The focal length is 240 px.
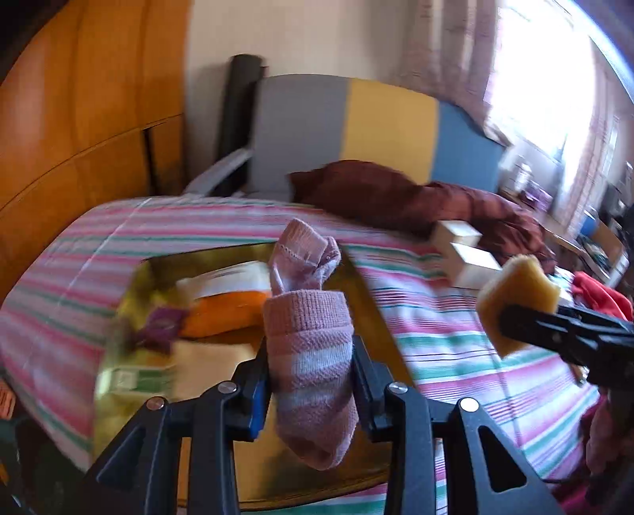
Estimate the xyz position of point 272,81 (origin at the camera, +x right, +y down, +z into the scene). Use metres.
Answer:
(-0.165, -0.798, 0.767)

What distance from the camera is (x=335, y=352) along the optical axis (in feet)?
0.307

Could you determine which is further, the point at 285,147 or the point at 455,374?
the point at 285,147

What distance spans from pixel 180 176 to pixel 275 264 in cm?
135.7

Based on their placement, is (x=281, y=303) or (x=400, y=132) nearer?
(x=281, y=303)

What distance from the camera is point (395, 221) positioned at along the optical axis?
0.419 metres

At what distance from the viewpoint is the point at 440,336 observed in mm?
275

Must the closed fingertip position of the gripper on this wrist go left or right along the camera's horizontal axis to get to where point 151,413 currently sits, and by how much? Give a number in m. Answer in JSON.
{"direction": "left", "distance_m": 0.051}

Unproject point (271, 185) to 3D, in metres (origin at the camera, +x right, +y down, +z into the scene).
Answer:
(-0.173, -0.375, 0.978)

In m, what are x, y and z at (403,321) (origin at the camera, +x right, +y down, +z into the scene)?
(0.116, 0.060, 0.288)

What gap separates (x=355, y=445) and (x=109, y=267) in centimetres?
44.3

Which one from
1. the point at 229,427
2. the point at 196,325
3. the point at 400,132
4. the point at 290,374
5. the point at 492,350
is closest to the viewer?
the point at 229,427

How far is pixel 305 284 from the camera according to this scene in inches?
4.59

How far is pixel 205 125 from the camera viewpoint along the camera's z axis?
1.071m

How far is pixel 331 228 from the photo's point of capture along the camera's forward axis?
0.434 metres

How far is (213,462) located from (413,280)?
0.359 metres

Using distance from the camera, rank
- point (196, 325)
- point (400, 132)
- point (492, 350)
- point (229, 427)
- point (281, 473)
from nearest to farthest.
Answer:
point (229, 427) < point (281, 473) < point (196, 325) < point (492, 350) < point (400, 132)

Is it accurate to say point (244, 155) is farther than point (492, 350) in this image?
Yes

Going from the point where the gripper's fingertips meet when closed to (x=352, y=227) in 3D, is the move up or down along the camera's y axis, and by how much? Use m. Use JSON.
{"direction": "up", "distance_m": 0.123}

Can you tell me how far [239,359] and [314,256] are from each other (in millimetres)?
127

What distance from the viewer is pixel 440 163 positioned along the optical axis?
84.5 centimetres

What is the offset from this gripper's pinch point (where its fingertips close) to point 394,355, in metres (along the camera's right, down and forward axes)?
(0.074, 0.039, 0.071)

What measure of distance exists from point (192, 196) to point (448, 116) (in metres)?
1.024

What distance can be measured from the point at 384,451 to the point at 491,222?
20.89 inches

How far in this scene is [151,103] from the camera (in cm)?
71.2

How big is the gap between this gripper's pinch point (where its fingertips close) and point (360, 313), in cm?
14.3

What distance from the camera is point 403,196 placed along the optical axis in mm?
400
